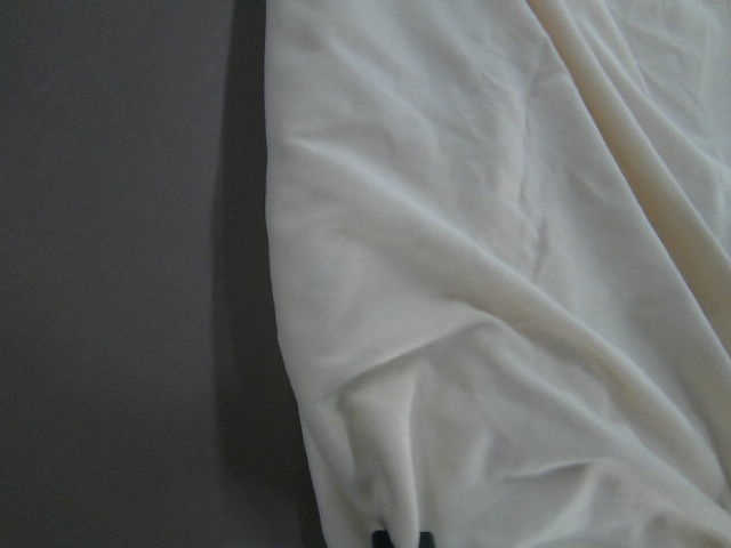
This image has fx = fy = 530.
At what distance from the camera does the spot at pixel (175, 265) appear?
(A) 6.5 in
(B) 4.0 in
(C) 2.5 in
A
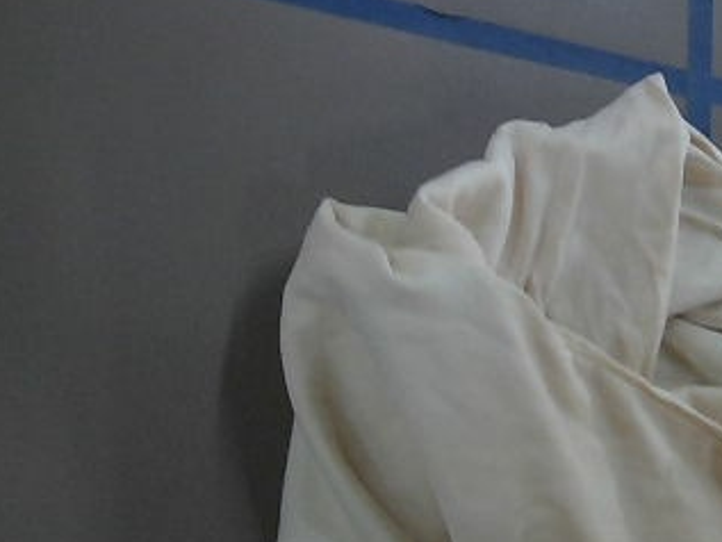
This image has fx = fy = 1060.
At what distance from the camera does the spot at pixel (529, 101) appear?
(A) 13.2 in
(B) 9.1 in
A
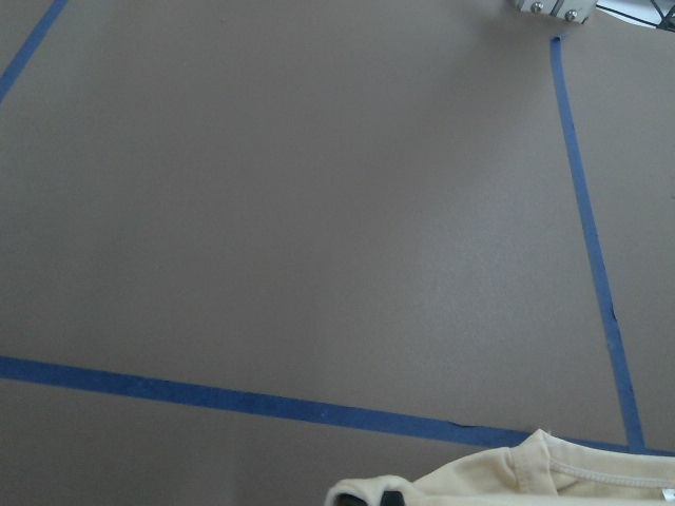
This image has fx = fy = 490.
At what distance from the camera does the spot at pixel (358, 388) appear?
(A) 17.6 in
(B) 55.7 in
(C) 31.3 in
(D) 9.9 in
D
